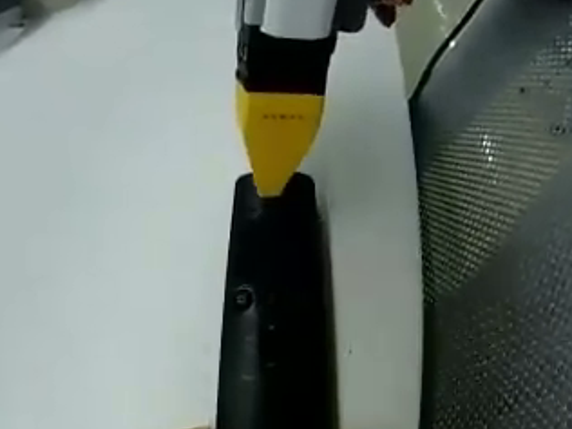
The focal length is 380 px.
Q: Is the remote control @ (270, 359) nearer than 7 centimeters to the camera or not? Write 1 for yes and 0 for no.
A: 0
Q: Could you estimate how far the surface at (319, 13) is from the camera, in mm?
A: Approximately 103 millimeters.
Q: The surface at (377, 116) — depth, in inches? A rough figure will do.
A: Approximately 9 inches.
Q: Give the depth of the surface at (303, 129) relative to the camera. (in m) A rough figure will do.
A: Approximately 0.13 meters.
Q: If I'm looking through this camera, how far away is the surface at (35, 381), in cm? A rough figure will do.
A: Approximately 12 centimeters.
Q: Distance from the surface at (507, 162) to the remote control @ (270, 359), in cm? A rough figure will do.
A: Approximately 13 centimeters.
